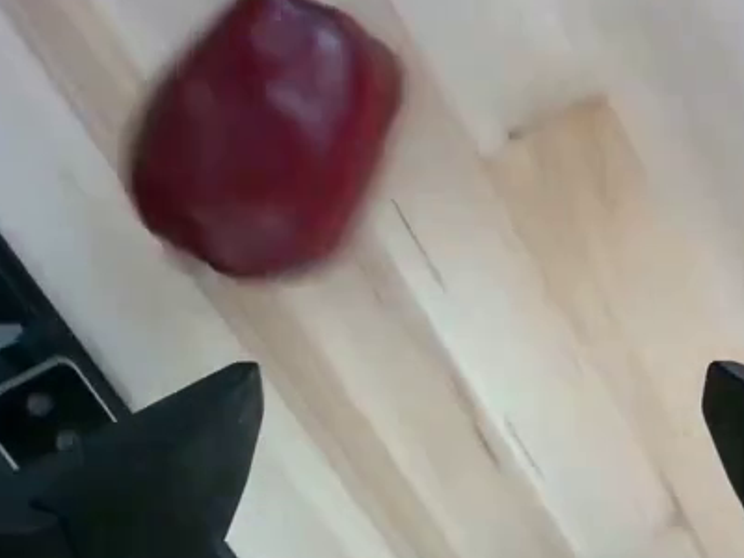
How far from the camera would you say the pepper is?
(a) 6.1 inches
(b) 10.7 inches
a
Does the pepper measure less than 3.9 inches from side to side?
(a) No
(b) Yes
b
